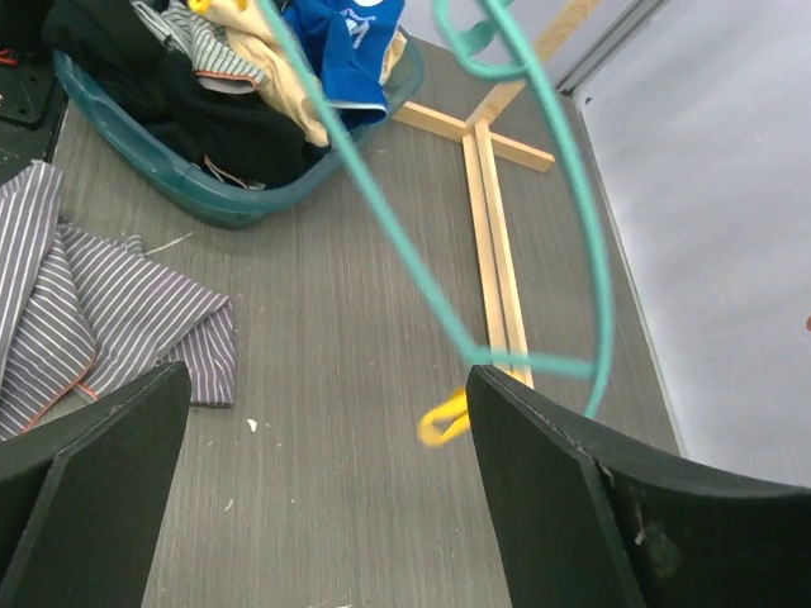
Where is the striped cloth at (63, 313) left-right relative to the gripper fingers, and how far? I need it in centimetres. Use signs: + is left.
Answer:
18.3
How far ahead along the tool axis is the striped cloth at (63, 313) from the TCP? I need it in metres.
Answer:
0.158
